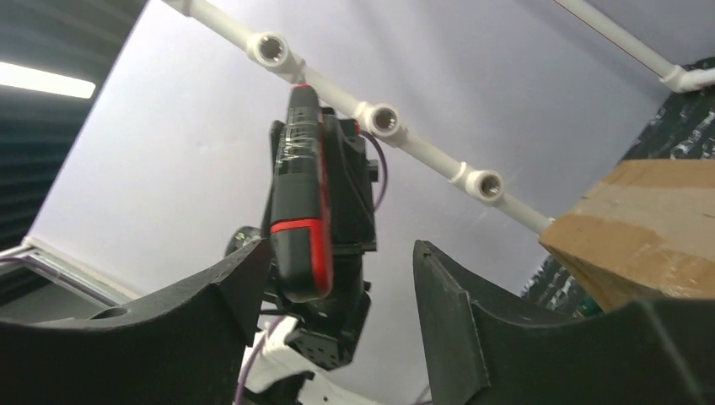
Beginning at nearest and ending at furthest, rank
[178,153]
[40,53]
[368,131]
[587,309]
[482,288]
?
[482,288], [368,131], [587,309], [178,153], [40,53]

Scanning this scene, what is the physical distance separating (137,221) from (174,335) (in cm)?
84.5

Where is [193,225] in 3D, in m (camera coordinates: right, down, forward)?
(-0.358, 0.042, 0.791)

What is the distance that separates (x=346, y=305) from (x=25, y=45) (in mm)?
2627

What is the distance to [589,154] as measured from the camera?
75.6 centimetres

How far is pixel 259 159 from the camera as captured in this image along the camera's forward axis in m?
0.762

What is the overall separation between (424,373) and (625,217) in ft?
2.160

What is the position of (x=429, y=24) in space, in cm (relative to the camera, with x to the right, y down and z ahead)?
(13.9, -35.3, 70.7)

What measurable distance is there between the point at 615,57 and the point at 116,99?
1011mm

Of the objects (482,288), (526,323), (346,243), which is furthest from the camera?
(346,243)

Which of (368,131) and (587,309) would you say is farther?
(587,309)

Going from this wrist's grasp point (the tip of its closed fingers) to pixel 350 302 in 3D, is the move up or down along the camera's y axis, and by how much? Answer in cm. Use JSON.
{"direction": "down", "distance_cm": 6.3}

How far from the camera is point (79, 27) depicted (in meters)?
2.166

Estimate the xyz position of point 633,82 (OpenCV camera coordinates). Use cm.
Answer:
(55.5, -25.0, 72.8)

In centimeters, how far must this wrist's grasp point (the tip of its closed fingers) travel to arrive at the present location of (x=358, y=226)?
6.4

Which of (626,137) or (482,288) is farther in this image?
(626,137)

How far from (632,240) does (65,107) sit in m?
3.217

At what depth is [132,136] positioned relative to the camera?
757mm

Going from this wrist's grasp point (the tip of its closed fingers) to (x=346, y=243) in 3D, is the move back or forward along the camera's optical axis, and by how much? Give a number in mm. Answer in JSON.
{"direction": "forward", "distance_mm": 70}

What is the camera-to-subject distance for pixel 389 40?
0.713 metres

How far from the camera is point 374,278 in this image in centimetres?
80.7

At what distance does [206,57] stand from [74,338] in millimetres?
790

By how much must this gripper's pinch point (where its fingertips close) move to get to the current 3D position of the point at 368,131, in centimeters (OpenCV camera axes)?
(2.0, -10.6, 28.1)

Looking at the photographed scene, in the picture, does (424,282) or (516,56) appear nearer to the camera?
(424,282)

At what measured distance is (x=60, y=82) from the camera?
2.263m

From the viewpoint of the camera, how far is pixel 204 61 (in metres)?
0.724

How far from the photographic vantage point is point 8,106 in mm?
2159
